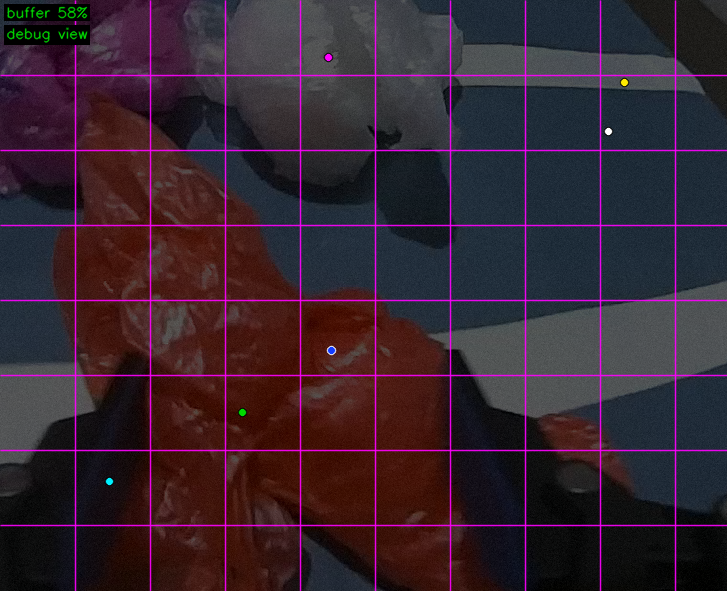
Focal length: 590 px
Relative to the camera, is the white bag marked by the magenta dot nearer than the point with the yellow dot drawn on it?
Yes
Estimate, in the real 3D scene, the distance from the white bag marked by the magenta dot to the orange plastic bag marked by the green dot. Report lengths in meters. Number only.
0.10
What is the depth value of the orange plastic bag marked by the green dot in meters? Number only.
0.10
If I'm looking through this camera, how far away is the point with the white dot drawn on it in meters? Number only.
0.21
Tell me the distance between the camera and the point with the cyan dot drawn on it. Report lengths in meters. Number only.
0.08
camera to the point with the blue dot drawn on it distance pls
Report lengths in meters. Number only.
0.11
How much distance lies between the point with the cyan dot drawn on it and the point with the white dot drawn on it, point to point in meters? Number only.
0.21
